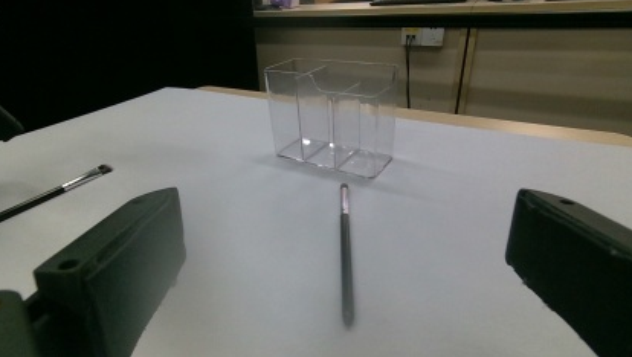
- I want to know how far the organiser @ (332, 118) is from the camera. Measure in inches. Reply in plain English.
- The organiser @ (332, 118) lies at roughly 12.6 in from the camera.
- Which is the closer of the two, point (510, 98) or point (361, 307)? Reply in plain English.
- Of point (510, 98) and point (361, 307), the lower depth value goes to point (361, 307).
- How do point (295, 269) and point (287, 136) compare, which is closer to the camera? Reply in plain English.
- Of point (295, 269) and point (287, 136), nearest the camera position is point (295, 269).
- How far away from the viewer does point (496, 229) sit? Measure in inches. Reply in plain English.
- The estimated depth of point (496, 229) from the camera is 10.0 in.
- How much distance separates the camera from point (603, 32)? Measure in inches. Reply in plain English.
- The camera is separated from point (603, 32) by 44.5 in.
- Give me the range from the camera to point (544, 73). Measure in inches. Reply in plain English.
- Point (544, 73) has a depth from the camera of 49.9 in.
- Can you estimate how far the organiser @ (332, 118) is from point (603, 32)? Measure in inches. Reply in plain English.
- In the real scene, point (603, 32) and the organiser @ (332, 118) are separated by 52.6 in, point to point.
